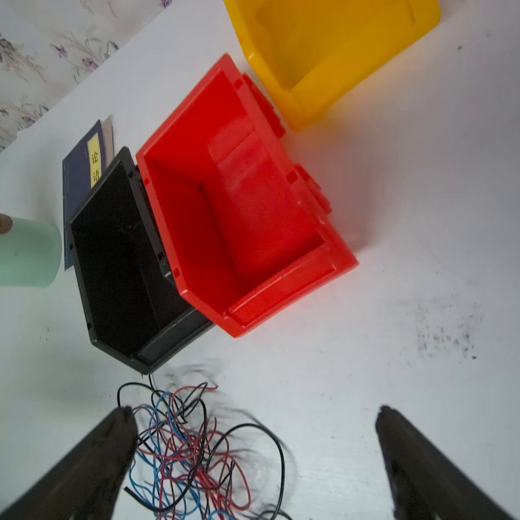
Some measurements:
max dimension of the red bin at (256, 246) (cm): 18.0
sensor-to-red bin at (256, 246) distance (cm): 28.2
